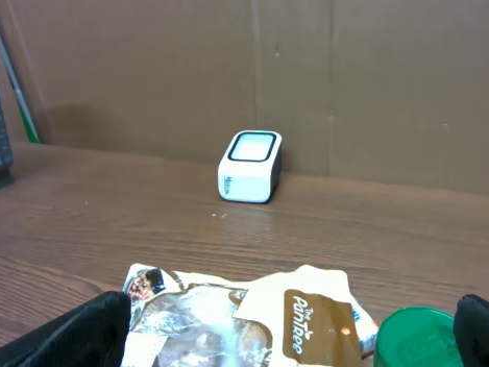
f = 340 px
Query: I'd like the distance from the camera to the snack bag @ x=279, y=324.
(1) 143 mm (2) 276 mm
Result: (2) 276 mm
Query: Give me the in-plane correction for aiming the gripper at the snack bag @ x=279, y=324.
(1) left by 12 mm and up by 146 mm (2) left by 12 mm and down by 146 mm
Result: (2) left by 12 mm and down by 146 mm
